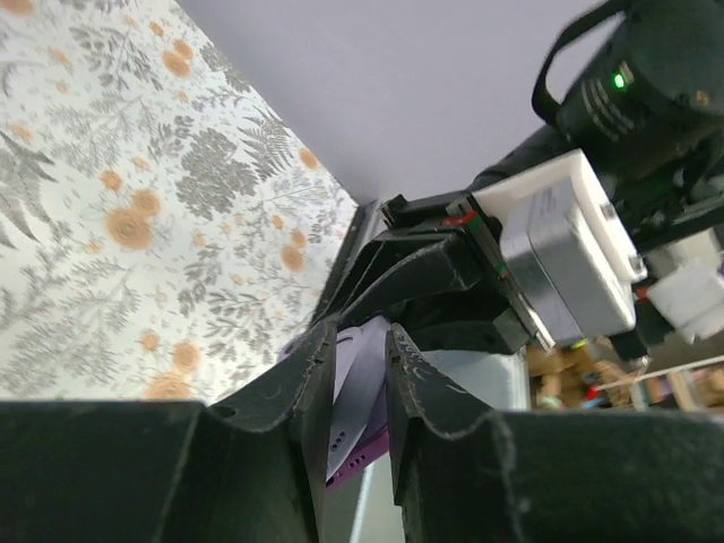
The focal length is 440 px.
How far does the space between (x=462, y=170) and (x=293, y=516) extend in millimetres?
781

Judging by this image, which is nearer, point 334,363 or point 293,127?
point 334,363

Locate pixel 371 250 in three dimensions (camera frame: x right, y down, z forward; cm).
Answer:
(0.5, -1.5, 26.0)

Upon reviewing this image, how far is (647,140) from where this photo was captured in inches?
6.76

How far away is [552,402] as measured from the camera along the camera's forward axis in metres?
3.053

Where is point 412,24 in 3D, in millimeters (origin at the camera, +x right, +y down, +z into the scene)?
(73, -379, 659)

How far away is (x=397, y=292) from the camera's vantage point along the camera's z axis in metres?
0.206

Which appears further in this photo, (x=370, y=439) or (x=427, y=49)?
(x=427, y=49)

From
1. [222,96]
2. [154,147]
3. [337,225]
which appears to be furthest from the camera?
[337,225]

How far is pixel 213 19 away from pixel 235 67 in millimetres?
88

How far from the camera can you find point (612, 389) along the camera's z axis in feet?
12.323

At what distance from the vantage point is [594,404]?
334.2cm

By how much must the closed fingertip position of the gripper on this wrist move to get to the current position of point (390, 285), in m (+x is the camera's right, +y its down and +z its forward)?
(0.015, -0.015, 0.057)

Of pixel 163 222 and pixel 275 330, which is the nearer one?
pixel 163 222

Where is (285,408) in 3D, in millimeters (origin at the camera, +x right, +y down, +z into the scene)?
(-14, 23, 77)

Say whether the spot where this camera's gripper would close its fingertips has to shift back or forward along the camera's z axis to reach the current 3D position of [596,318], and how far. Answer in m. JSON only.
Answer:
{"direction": "back", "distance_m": 0.020}

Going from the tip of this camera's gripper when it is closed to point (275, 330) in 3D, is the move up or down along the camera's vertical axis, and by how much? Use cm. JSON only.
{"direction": "down", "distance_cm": 4.8}

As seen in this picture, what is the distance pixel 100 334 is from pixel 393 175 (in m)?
0.582

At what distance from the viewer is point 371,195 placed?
2.830 feet

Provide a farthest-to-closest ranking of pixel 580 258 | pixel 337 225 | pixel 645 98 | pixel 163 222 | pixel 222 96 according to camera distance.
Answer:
pixel 337 225 → pixel 222 96 → pixel 163 222 → pixel 645 98 → pixel 580 258

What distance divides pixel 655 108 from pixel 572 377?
3.640 meters

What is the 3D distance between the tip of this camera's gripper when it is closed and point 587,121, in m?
0.134

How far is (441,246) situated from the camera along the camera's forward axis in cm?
17.6

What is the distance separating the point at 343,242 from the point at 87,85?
39.7 centimetres

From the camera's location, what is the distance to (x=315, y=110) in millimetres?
774

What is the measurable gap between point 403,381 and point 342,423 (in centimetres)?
5.9

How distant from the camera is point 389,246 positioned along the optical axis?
0.241 metres
